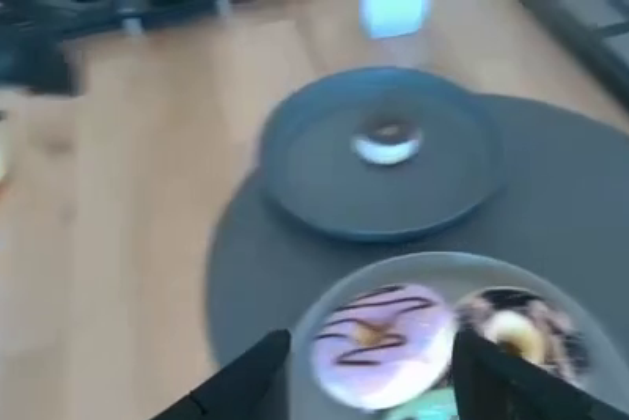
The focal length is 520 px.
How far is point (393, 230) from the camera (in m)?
0.376
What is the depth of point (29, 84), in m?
0.192
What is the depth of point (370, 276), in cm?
33.8
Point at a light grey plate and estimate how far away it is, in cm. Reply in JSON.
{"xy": [604, 370], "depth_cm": 28.8}
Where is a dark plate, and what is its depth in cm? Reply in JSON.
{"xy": [307, 175], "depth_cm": 41.9}
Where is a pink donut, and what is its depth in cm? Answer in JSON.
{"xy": [382, 346], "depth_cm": 26.9}
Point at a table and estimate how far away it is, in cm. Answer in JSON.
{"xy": [55, 332], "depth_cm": 36.0}
